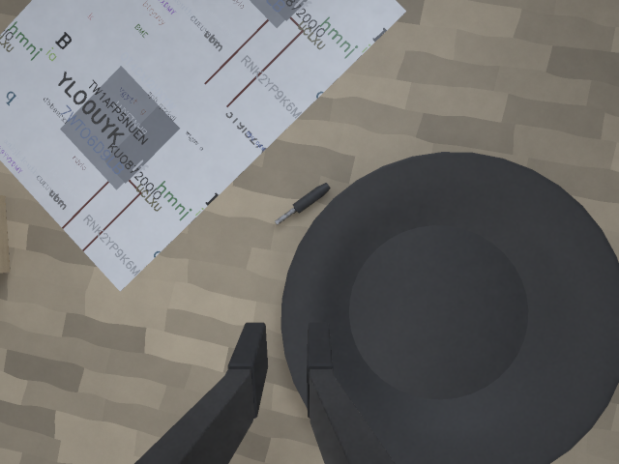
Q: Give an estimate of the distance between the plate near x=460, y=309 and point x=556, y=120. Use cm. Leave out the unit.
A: 14.9
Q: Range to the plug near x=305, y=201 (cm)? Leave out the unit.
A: 19.9
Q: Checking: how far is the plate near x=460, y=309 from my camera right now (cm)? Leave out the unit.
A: 19.8
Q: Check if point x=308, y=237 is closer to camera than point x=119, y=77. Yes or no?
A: Yes.
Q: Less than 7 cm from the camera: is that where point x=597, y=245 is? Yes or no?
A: No.
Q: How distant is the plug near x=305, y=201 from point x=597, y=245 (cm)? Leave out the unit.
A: 18.6
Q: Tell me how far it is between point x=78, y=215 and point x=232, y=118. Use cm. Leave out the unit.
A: 14.1
